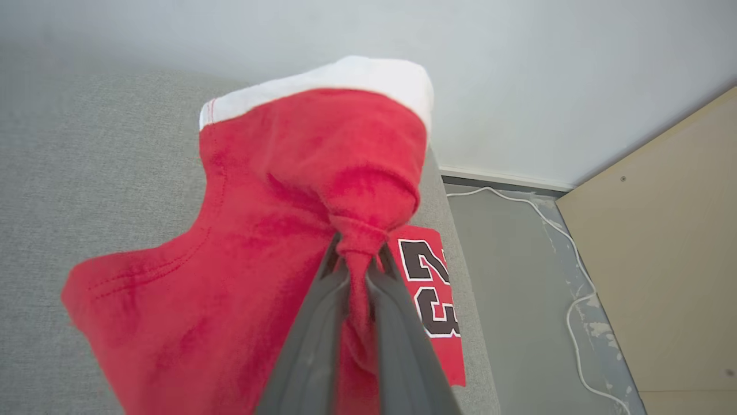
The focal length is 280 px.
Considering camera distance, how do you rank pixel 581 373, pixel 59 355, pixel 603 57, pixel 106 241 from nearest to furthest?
1. pixel 59 355
2. pixel 106 241
3. pixel 603 57
4. pixel 581 373

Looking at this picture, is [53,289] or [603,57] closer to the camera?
[53,289]

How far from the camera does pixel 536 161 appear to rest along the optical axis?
753 mm

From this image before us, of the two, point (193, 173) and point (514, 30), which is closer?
point (193, 173)

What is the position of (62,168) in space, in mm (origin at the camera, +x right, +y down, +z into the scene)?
(-240, -30, 211)

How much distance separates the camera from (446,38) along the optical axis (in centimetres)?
44.4

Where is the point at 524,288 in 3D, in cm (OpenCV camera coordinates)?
(40.5, 21.2, 72.8)

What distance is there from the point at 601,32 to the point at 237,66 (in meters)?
0.60

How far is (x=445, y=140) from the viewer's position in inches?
25.90

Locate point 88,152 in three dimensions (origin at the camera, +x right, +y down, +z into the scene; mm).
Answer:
(-231, -45, 224)

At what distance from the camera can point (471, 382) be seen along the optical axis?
0.817 feet

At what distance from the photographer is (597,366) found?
678 mm

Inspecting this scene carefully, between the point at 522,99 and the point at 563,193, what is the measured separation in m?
0.49

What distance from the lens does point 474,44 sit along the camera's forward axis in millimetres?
457

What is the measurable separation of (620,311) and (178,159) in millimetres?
1006

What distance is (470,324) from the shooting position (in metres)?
0.27

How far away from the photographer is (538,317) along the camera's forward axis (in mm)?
699

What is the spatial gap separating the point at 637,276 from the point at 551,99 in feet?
1.68

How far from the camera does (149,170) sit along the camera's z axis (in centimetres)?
23.3

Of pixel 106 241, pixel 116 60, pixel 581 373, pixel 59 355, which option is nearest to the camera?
pixel 59 355

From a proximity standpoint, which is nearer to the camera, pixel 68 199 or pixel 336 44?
pixel 68 199

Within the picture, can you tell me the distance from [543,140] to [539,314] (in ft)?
1.42

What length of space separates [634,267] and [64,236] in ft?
3.38
